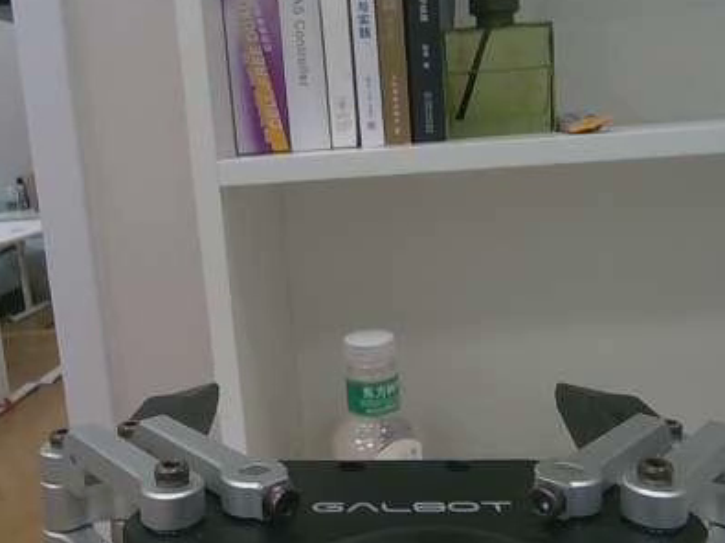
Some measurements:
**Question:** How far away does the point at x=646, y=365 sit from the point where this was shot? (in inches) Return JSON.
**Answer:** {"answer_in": 29.9}

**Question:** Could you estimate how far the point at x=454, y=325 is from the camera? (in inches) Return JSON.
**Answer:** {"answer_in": 30.0}

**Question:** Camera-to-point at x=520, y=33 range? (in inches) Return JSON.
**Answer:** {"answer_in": 22.6}

